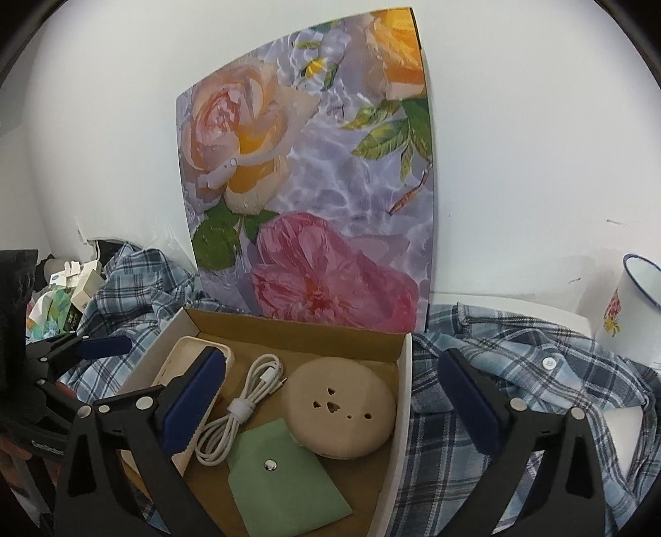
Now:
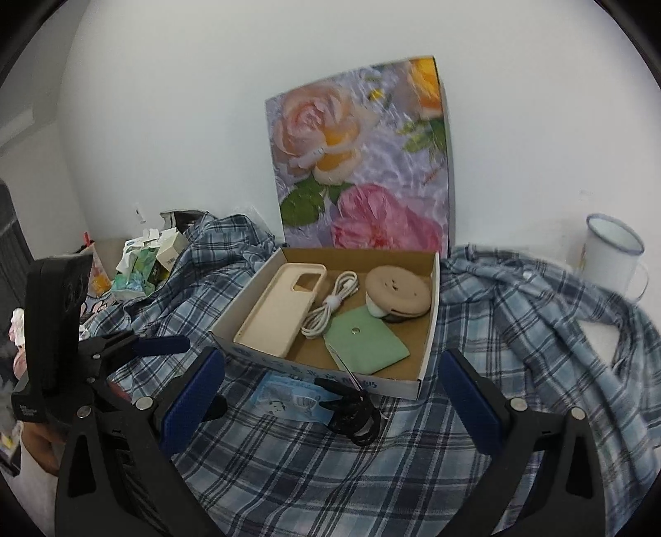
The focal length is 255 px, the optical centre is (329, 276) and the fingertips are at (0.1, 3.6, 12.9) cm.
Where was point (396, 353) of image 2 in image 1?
[331, 511]
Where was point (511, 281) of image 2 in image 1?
[529, 385]
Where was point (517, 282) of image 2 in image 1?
[537, 385]
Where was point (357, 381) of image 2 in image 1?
out of view
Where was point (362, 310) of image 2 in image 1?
[283, 428]
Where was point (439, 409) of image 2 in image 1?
out of view
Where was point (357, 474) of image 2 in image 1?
out of view
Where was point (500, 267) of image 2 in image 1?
[506, 347]
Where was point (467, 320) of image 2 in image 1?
[451, 449]
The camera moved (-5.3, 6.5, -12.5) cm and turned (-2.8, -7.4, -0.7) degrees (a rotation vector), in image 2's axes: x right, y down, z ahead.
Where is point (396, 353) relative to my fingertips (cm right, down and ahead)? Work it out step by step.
Match in image 1: (331, 511)
Lens distortion: too large to triangulate
Estimated depth ≈ 23.9 cm
Right of the camera ≈ 6.6 cm
Down from the camera ≈ 7.7 cm
Offset = (right, down, depth) − fingertips = (6.6, 7.7, 23.9) − (0.1, 3.6, 12.9) = (6.5, 4.1, 11.0) cm
Between the fingers? no
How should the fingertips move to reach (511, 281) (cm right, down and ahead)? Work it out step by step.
Match in image 1: (529, 385)
Lens distortion: too large to triangulate
Estimated depth ≈ 23.4 cm
Right of the camera ≈ 20.5 cm
Down from the camera ≈ 0.6 cm
Offset = (right, down, depth) − fingertips = (20.5, 0.6, 23.4) − (0.1, 3.6, 12.9) = (20.4, -3.0, 10.5) cm
Between the fingers? no
